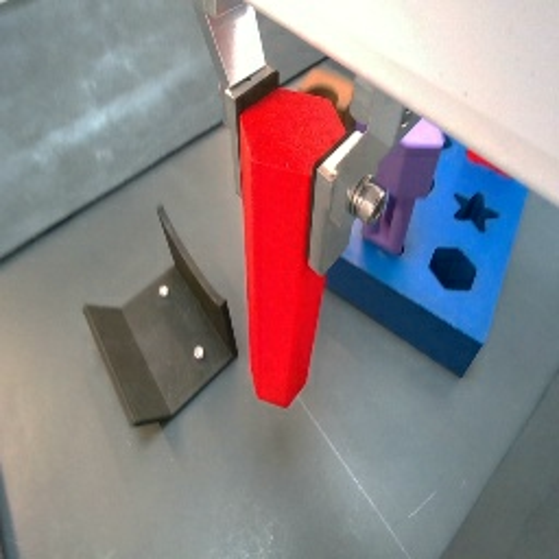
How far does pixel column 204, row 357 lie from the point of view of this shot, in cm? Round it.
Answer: Pixel column 204, row 357 sits about 34 centimetres away.
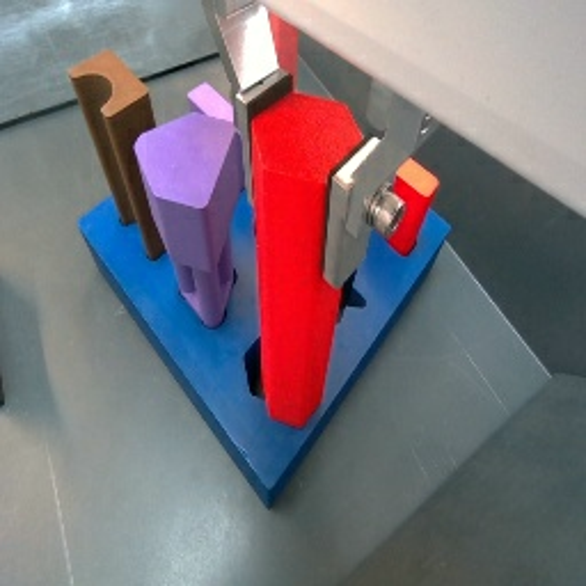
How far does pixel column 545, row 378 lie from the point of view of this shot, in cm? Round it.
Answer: Pixel column 545, row 378 sits about 31 centimetres away.
